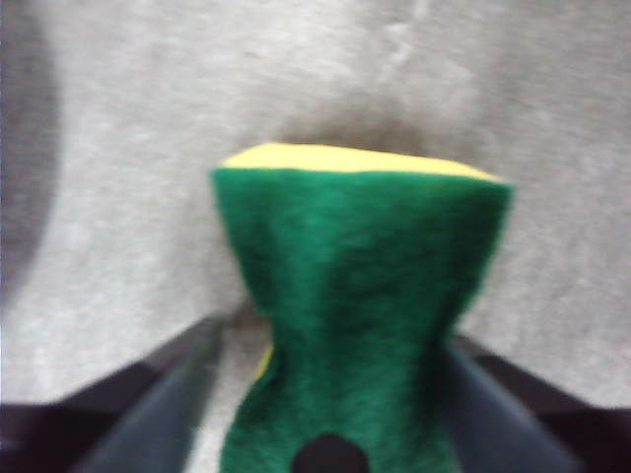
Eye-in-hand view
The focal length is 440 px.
In 3D, how far are the fingertips from the sponge at (362, 246)? A rough figure will do.
41 mm
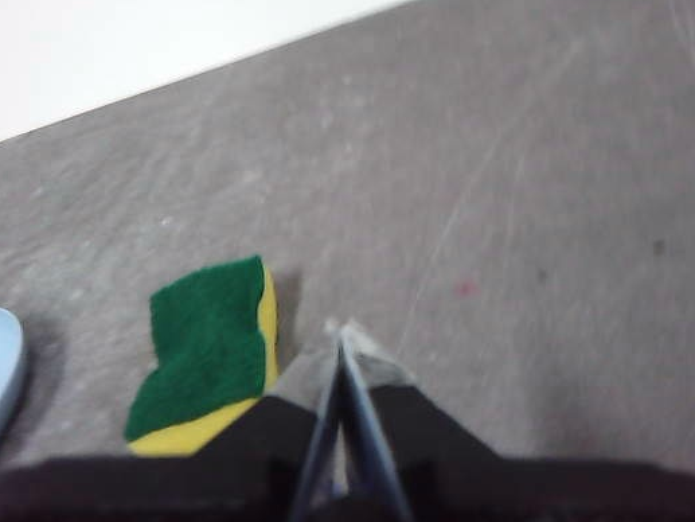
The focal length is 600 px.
In 3D, how far are the fingertips from the sponge at (215, 315)? A rough figure will do.
184 mm
